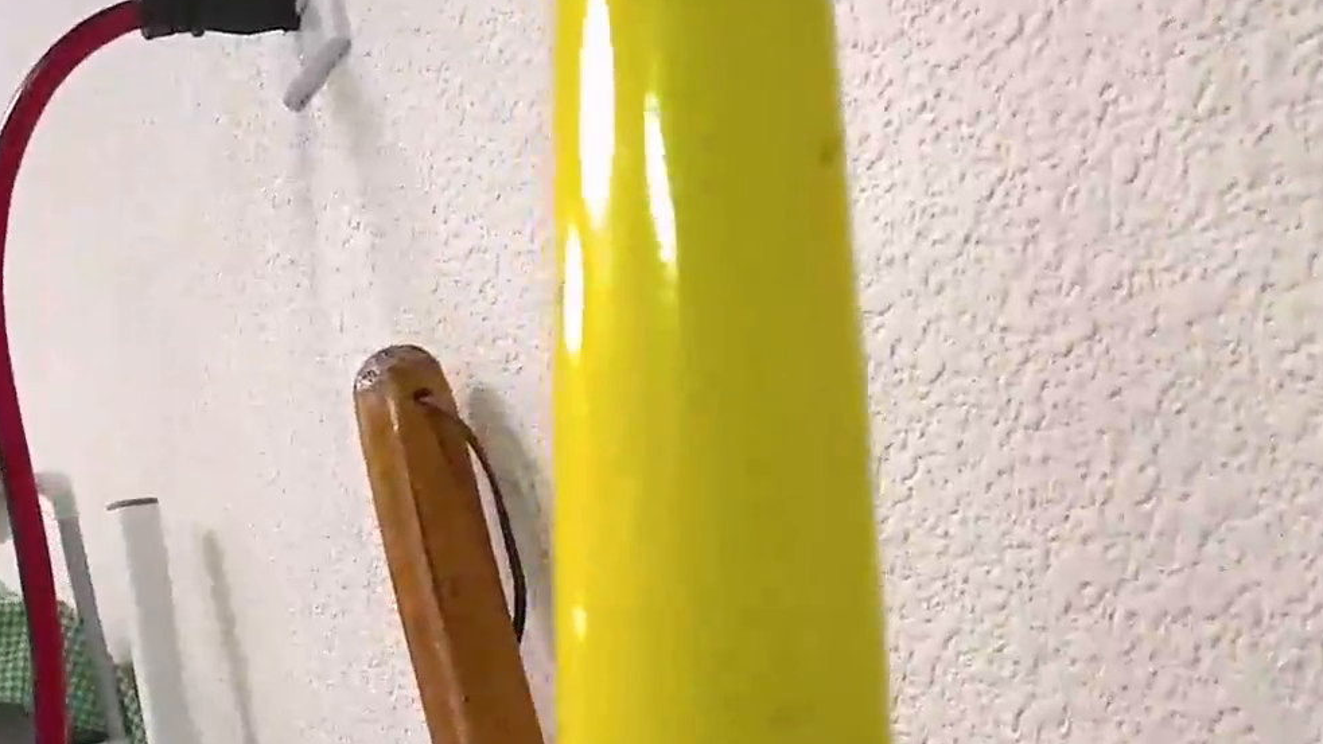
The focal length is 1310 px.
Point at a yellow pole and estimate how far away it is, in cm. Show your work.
Position in the image: (709, 70)
Edges: (554, 335), (858, 311)
Span in the image = sqrt((858 - 554)^2 + (335 - 311)^2) = 305 px
Real span: about 2.5 cm
Depth = focal length * real span / span in the image = 1310 * 2.5 / 305 = 10.7 cm
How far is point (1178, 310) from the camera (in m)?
0.214
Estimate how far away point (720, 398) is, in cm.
10.0
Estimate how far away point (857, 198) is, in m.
0.269
